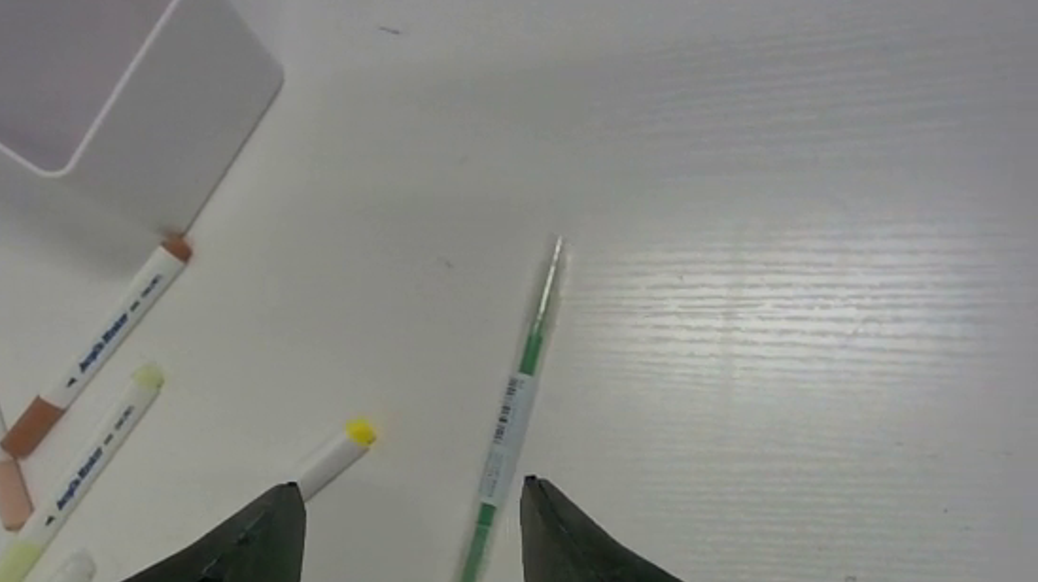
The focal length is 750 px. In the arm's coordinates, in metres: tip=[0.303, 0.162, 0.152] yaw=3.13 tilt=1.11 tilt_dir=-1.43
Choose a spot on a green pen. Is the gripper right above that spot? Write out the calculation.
Green pen: pixel (505, 439)
Spot straight below the gripper: (528, 527)
Gap right in the picture ≈ -0.005 m
Gap up in the picture ≈ 0.031 m
Picture right, in the arm's axes = (cos(yaw), sin(yaw)) = (cos(3.13), sin(3.13)) = (-1.000, 0.012)
Picture up, in the arm's axes = (-sin(yaw), cos(yaw)) = (-0.012, -1.000)
Move = gap right × picture right + gap up × picture up = -0.005 × (-1.000, 0.012) + 0.031 × (-0.012, -1.000) = (0.005, -0.031) m
Target = tip + move = (0.303, 0.162) + (0.005, -0.031) = (0.308, 0.131) m
Length of the move = √(0.005² + (-0.031)²) = 0.031 m
Lined up (within 0.02 m)? 0.031 ≥ 0.02, so no
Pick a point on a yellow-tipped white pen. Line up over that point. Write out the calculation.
Yellow-tipped white pen: pixel (335, 456)
Spot straight below the gripper: (528, 527)
Gap right in the picture ≈ -0.071 m
Gap up in the picture ≈ 0.028 m
Picture right, in the arm's axes = (cos(yaw), sin(yaw)) = (cos(3.13), sin(3.13)) = (-1.000, 0.012)
Picture up, in the arm's axes = (-sin(yaw), cos(yaw)) = (-0.012, -1.000)
Move = gap right × picture right + gap up × picture up = -0.071 × (-1.000, 0.012) + 0.028 × (-0.012, -1.000) = (0.071, -0.029) m
Target = tip + move = (0.303, 0.162) + (0.071, -0.029) = (0.374, 0.133) m
Length of the move = √(0.071² + (-0.029)²) = 0.077 m
Lined up before moving (within 0.02 m)? 0.077 ≥ 0.02, so no
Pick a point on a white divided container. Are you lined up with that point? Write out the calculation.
White divided container: pixel (55, 48)
Spot straight below the gripper: (528, 527)
Gap right in the picture ≈ -0.157 m
Gap up in the picture ≈ 0.177 m
Picture right, in the arm's axes = (cos(yaw), sin(yaw)) = (cos(3.13), sin(3.13)) = (-1.000, 0.012)
Picture up, in the arm's axes = (-sin(yaw), cos(yaw)) = (-0.012, -1.000)
Move = gap right × picture right + gap up × picture up = -0.157 × (-1.000, 0.012) + 0.177 × (-0.012, -1.000) = (0.155, -0.179) m
Target = tip + move = (0.303, 0.162) + (0.155, -0.179) = (0.458, -0.017) m
Length of the move = √(0.155² + (-0.179)²) = 0.237 m
Lined up (within 0.02 m)? 0.237 ≥ 0.02, so no
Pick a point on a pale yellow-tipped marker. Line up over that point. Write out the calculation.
Pale yellow-tipped marker: pixel (84, 482)
Spot straight below the gripper: (528, 527)
Gap right in the picture ≈ -0.188 m
Gap up in the picture ≈ 0.023 m
Picture right, in the arm's axes = (cos(yaw), sin(yaw)) = (cos(3.13), sin(3.13)) = (-1.000, 0.012)
Picture up, in the arm's axes = (-sin(yaw), cos(yaw)) = (-0.012, -1.000)
Move = gap right × picture right + gap up × picture up = -0.188 × (-1.000, 0.012) + 0.023 × (-0.012, -1.000) = (0.188, -0.025) m
Target = tip + move = (0.303, 0.162) + (0.188, -0.025) = (0.491, 0.137) m
Length of the move = √(0.188² + (-0.025)²) = 0.190 m
Lined up before moving (within 0.02 m)? 0.190 ≥ 0.02, so no
